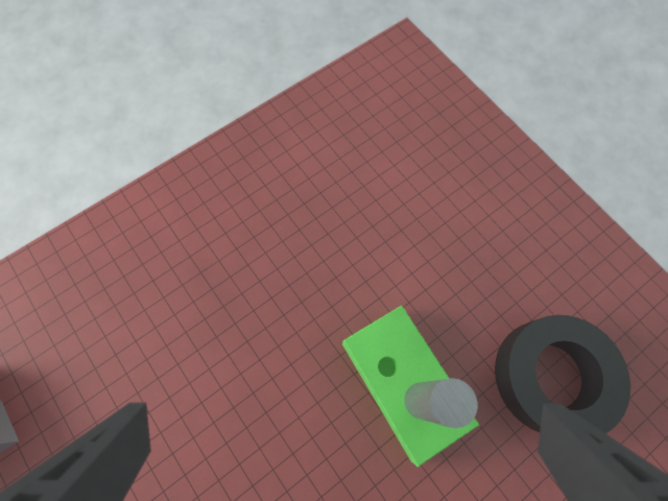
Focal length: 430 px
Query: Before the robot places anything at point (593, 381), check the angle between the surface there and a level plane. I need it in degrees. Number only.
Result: 90
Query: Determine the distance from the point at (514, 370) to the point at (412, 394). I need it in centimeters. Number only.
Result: 6
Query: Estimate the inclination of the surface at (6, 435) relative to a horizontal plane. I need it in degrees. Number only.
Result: 90
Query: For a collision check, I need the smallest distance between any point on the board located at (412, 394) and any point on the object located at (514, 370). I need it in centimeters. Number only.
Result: 2
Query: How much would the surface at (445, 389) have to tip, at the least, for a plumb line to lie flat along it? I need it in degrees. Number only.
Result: 90
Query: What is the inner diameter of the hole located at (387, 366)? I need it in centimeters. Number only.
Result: 1
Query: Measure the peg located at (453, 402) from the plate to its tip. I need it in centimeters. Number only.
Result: 6
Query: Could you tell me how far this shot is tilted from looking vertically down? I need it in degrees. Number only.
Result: 18
